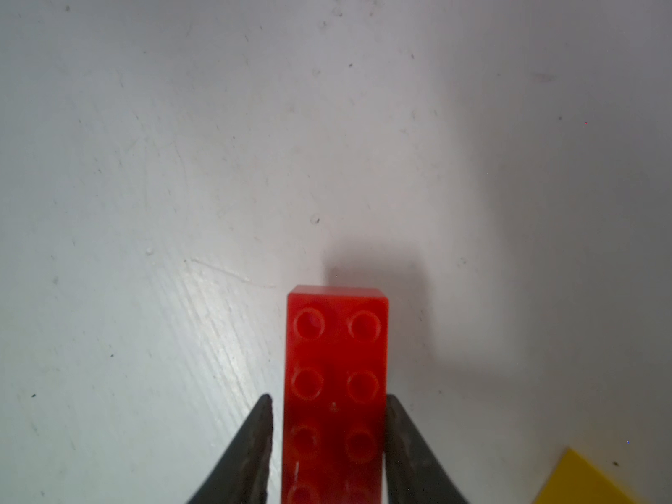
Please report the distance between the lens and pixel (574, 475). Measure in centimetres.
12.0 cm.
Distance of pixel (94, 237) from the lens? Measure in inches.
4.8 in.
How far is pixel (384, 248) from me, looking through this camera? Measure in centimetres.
12.2 cm.
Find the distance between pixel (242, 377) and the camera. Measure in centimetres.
12.3 cm.
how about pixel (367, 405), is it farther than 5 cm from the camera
Yes.
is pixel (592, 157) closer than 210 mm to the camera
Yes.
